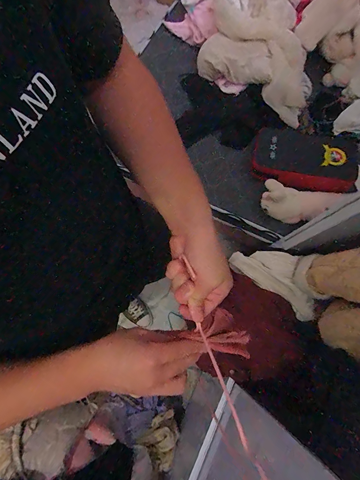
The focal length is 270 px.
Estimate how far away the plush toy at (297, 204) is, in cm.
98.0
